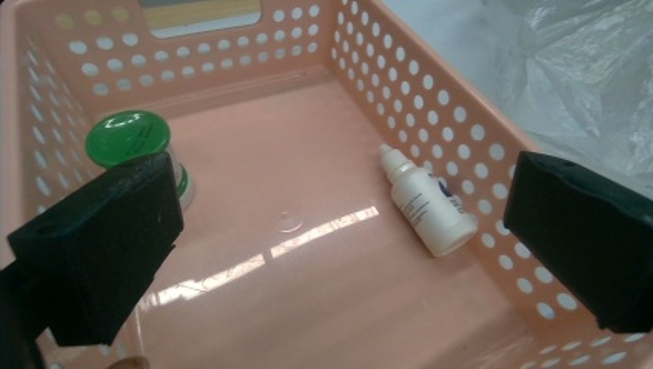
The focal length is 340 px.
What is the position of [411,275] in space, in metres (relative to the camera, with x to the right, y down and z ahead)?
(0.051, 0.055, 0.202)

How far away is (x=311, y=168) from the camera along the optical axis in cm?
24.1

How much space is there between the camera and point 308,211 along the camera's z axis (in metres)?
0.220

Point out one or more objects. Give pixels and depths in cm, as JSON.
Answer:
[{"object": "green-capped jar", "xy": [133, 142], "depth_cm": 17.0}, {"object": "small white dropper bottle", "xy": [425, 203], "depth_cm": 19.9}]

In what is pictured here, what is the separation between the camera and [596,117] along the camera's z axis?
30.7 centimetres

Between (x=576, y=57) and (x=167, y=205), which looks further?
(x=576, y=57)

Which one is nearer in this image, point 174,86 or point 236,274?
point 236,274

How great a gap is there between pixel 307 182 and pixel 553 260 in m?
0.172

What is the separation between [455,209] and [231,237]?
0.134 meters

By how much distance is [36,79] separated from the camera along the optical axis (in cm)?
17.2

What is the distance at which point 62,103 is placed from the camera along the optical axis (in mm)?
193

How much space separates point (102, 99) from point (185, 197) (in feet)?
0.347

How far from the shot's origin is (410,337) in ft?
0.594

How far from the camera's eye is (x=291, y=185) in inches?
9.06

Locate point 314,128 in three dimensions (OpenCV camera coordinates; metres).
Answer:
(-0.009, -0.045, 0.263)

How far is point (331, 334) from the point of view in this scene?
178 millimetres

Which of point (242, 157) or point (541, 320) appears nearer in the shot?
point (541, 320)

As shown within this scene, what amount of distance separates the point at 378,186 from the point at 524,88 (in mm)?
201
